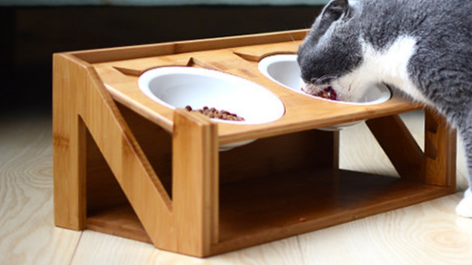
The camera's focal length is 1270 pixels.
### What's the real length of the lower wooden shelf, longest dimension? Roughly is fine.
13 inches.

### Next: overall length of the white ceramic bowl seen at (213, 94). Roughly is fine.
5 inches.

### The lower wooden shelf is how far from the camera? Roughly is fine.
47 inches.

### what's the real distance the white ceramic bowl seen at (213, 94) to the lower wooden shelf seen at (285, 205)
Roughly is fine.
5 inches.

